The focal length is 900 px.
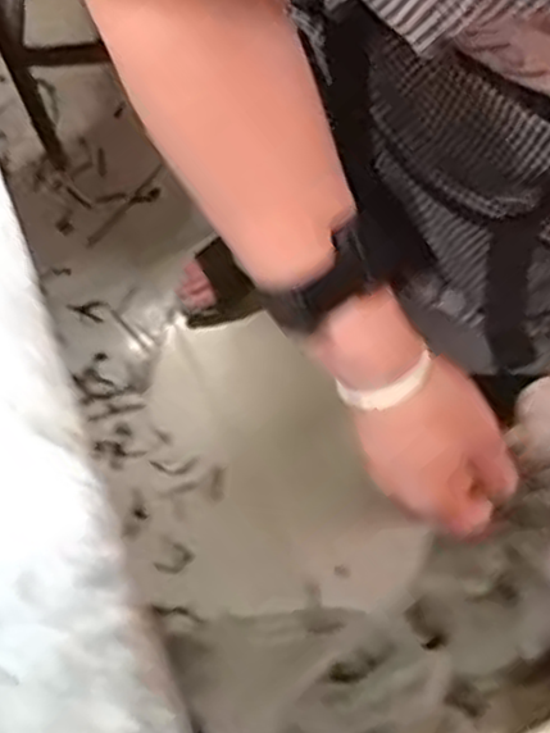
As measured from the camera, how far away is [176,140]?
1.133 ft

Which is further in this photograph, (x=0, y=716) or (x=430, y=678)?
(x=430, y=678)

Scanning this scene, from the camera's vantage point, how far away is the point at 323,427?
115.6 cm

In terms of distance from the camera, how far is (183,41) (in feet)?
1.061

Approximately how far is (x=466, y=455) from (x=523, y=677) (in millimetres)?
524

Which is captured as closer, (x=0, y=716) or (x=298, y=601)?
(x=0, y=716)

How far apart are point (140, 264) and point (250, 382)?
0.209 metres

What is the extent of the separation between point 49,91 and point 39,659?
0.984 m

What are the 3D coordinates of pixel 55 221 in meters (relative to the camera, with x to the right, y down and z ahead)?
(-0.294, -0.196, 1.173)

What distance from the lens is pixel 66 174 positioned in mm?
1183

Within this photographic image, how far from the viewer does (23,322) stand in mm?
378

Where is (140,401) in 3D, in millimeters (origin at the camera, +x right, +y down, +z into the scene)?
(-171, 41, 1136)

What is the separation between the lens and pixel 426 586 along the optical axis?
3.584 ft

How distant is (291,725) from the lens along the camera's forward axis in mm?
833

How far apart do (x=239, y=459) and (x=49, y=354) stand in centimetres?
76.7

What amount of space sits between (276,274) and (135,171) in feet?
2.843

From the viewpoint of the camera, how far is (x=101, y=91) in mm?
1194

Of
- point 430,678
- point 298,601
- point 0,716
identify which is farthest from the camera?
point 298,601

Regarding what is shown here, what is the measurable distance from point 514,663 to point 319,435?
363 millimetres

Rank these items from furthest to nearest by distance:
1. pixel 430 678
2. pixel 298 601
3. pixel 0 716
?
pixel 298 601 → pixel 430 678 → pixel 0 716

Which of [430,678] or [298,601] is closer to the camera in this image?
[430,678]

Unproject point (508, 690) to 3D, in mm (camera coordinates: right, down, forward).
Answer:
(206, 285, 875)

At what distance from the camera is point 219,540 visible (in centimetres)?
111.1
